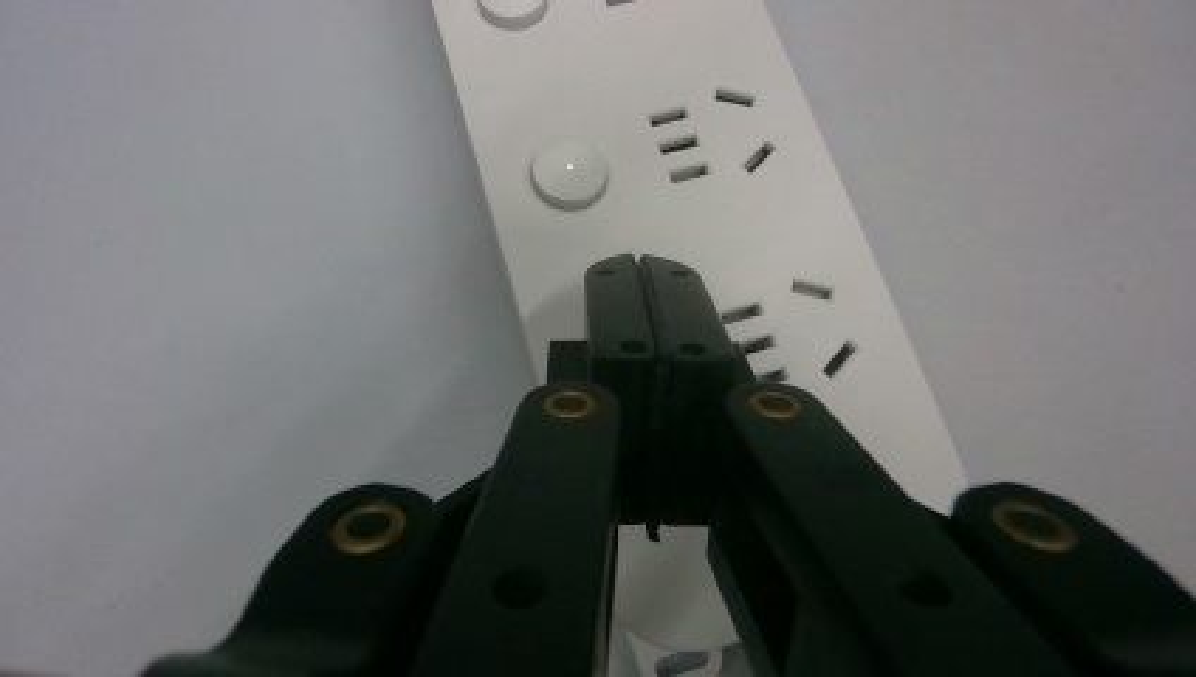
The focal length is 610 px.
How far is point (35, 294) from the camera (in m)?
0.14
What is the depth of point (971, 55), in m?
0.17
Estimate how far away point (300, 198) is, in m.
0.15
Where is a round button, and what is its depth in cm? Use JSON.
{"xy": [571, 170], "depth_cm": 12.0}
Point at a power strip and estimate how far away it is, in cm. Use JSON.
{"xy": [650, 148], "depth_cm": 12.3}
